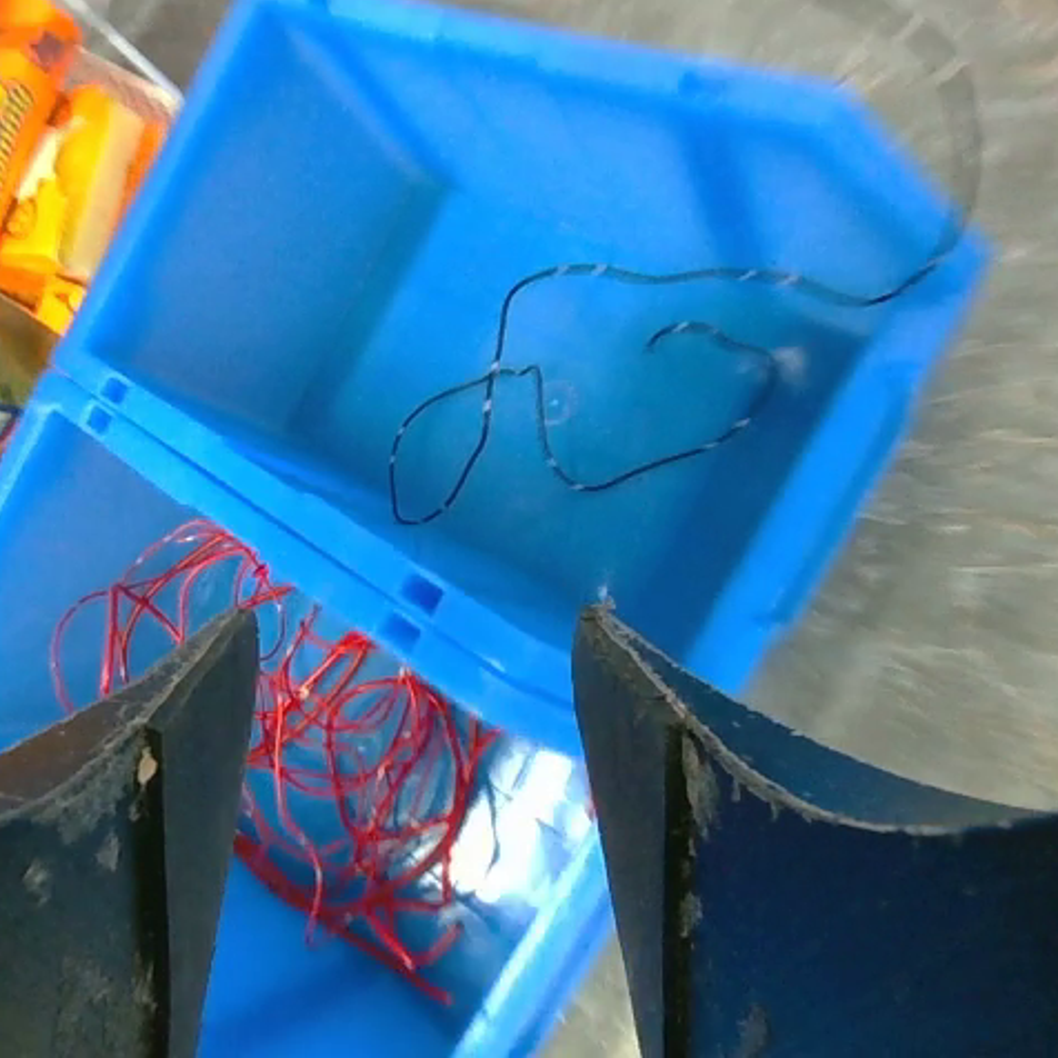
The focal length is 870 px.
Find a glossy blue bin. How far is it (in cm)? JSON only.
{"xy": [376, 158], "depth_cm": 34.5}
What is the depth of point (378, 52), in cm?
27.4
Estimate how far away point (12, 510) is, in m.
0.301
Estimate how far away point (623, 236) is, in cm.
31.0
